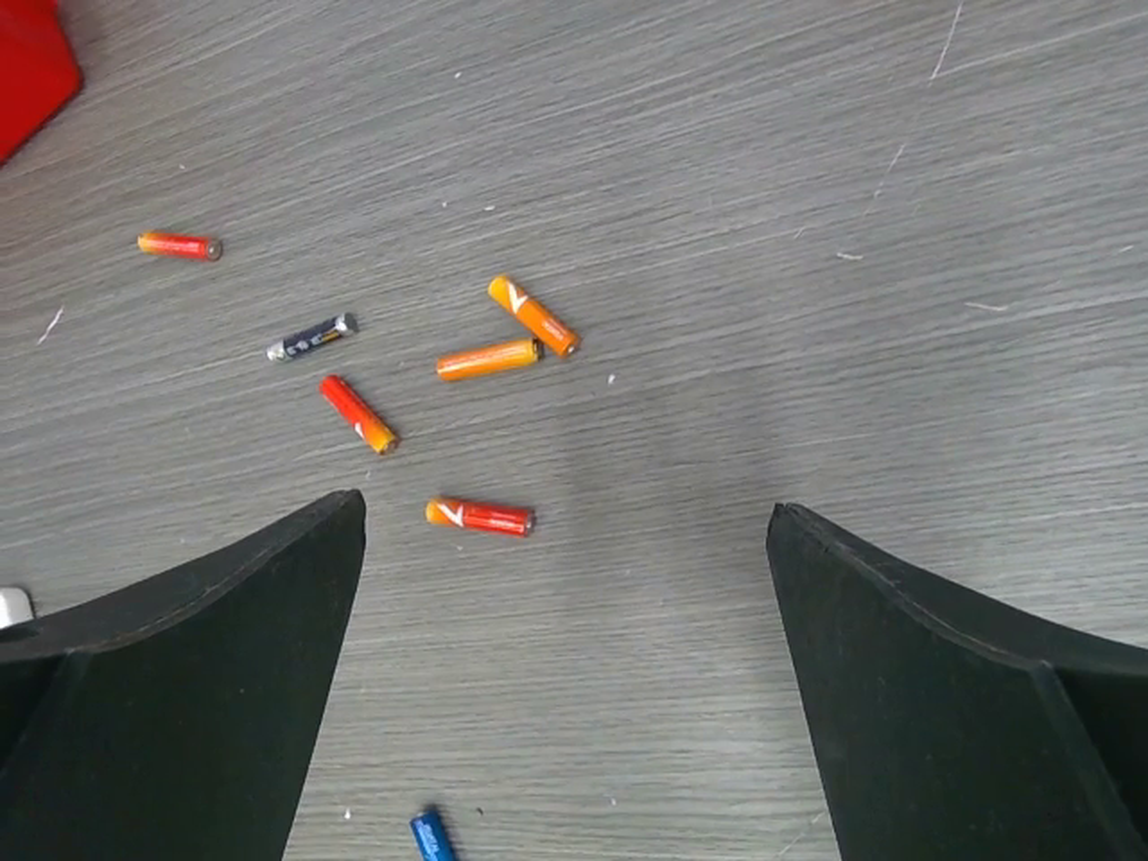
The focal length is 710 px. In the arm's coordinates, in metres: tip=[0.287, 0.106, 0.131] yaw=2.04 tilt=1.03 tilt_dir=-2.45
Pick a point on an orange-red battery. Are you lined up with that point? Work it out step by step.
Orange-red battery: pixel (443, 512)
Spot straight below the gripper: (676, 513)
Gap right in the picture ≈ -0.090 m
Gap up in the picture ≈ 0.000 m
Picture right, in the arm's axes = (cos(yaw), sin(yaw)) = (cos(2.04), sin(2.04)) = (-0.452, 0.892)
Picture up, in the arm's axes = (-sin(yaw), cos(yaw)) = (-0.892, -0.452)
Move = gap right × picture right + gap up × picture up = -0.090 × (-0.452, 0.892) + 0.000 × (-0.892, -0.452) = (0.041, -0.080) m
New position = tip + move = (0.287, 0.106) + (0.041, -0.080) = (0.328, 0.026) m
Length of the move = √(0.041² + (-0.080)²) = 0.090 m
Lined up (within 0.02 m)? 0.090 ≥ 0.02, so no
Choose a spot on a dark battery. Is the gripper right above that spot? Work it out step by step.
Dark battery: pixel (296, 345)
Spot straight below the gripper: (676, 513)
Gap right in the picture ≈ -0.163 m
Gap up in the picture ≈ 0.072 m
Picture right, in the arm's axes = (cos(yaw), sin(yaw)) = (cos(2.04), sin(2.04)) = (-0.452, 0.892)
Picture up, in the arm's axes = (-sin(yaw), cos(yaw)) = (-0.892, -0.452)
Move = gap right × picture right + gap up × picture up = -0.163 × (-0.452, 0.892) + 0.072 × (-0.892, -0.452) = (0.009, -0.178) m
New position = tip + move = (0.287, 0.106) + (0.009, -0.178) = (0.296, -0.072) m
Length of the move = √(0.009² + (-0.178)²) = 0.178 m
Lined up (within 0.02 m)? 0.178 ≥ 0.02, so no
